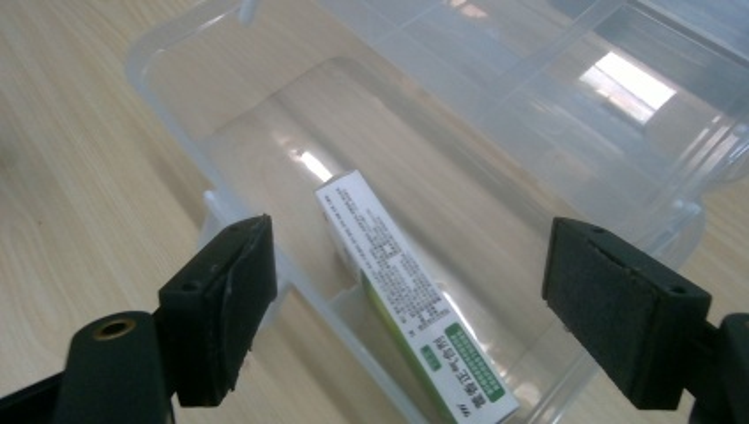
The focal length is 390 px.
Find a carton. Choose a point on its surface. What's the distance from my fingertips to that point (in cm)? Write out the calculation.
Where the fingertips would meet: at (404, 234), depth ≈ 11.2 cm
Carton: at (389, 265), depth ≈ 18.9 cm
Ahead = object depth - fingertip depth = 18.9 - 11.2 = 7.7 cm
Right of the fingertips ≈ -0.1 cm
Down from the fingertips ≈ 2.0 cm
Straight-line distance = √(ahead² + right² + down²) = √(7.7² + (-0.1)² + 2.0²) = 8.0 cm
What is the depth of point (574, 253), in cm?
8.9
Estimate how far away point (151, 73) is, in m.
0.250
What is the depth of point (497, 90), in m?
0.361
